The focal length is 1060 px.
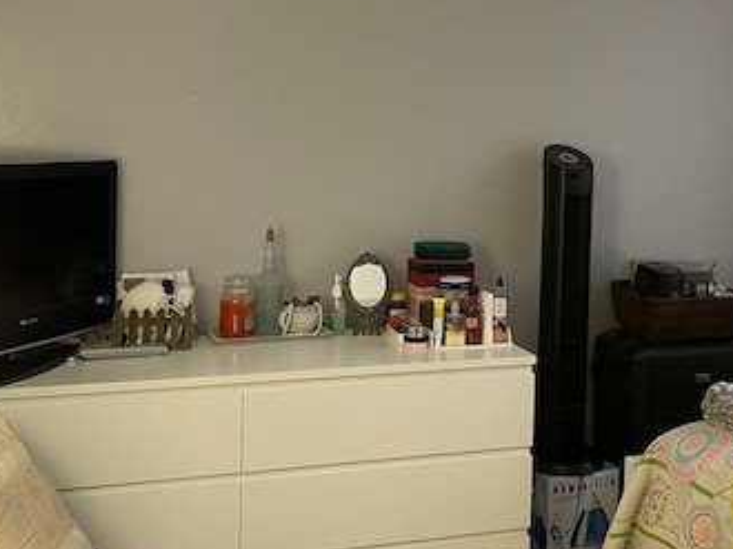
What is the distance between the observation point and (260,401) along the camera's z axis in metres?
2.91

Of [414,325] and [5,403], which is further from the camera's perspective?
[414,325]

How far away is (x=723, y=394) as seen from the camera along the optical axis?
9.69 feet

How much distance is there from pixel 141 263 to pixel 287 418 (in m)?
0.75

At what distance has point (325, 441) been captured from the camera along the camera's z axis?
117 inches

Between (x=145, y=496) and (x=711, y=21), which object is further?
(x=711, y=21)

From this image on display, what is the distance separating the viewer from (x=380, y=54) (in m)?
3.43

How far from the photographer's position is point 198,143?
3313 mm

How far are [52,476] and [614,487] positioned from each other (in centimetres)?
178

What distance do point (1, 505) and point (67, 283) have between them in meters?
0.97

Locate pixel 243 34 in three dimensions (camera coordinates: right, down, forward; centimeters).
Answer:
(-38, -75, 331)

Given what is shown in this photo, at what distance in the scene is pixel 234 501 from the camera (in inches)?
115

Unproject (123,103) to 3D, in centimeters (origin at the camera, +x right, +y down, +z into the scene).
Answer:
(-73, -52, 324)

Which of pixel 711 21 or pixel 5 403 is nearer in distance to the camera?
pixel 5 403

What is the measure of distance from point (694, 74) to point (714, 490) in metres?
1.69

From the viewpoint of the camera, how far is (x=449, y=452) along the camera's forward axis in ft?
10.1

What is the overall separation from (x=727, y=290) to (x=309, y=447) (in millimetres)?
1680

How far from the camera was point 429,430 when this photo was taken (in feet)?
10.0

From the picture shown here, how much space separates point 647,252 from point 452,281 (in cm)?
90

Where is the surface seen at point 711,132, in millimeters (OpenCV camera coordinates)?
(1277, -525, 3811)

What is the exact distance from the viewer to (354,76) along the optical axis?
135 inches
